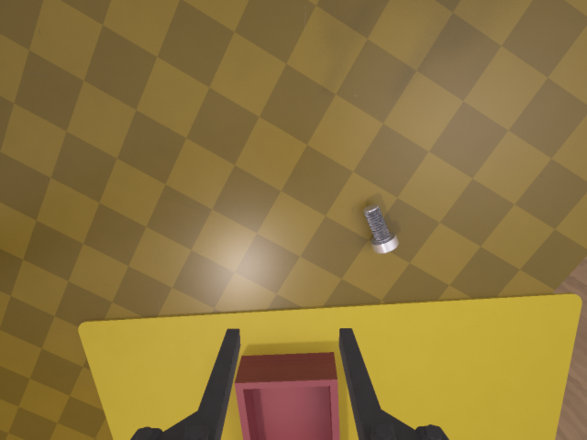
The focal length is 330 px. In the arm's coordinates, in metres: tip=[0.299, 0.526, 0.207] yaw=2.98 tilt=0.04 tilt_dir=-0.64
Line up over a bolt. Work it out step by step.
Bolt: pixel (380, 231)
Going straight down, the gripper lands at: (296, 218)
Offset right in the picture ≈ 0.080 m
Offset up in the picture ≈ -0.006 m
Picture right, in the arm's axes = (cos(yaw), sin(yaw)) = (cos(2.98), sin(2.98)) = (-0.987, 0.161)
Picture up, in the arm's axes = (-sin(yaw), cos(yaw)) = (-0.161, -0.987)
Move = offset right × picture right + offset up × picture up = 0.080 × (-0.987, 0.161) + (-0.006) × (-0.161, -0.987) = (-0.078, 0.019) m
New position = tip + move = (0.299, 0.526) + (-0.078, 0.019) = (0.221, 0.545) m
Length of the move = √((-0.078)² + 0.019²) = 0.080 m
Already lined up (within 0.02 m)? 0.080 ≥ 0.02, so no
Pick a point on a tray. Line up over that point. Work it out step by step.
Tray: pixel (288, 404)
Going straight down, the gripper lands at: (296, 218)
Offset right in the picture ≈ -0.008 m
Offset up in the picture ≈ -0.233 m
Picture right, in the arm's axes = (cos(yaw), sin(yaw)) = (cos(2.98), sin(2.98)) = (-0.987, 0.161)
Picture up, in the arm's axes = (-sin(yaw), cos(yaw)) = (-0.161, -0.987)
Move = offset right × picture right + offset up × picture up = -0.008 × (-0.987, 0.161) + (-0.233) × (-0.161, -0.987) = (0.045, 0.229) m
New position = tip + move = (0.299, 0.526) + (0.045, 0.229) = (0.344, 0.755) m
Length of the move = √(0.045² + 0.229²) = 0.233 m
Already lined up (within 0.02 m)? 0.233 ≥ 0.02, so no
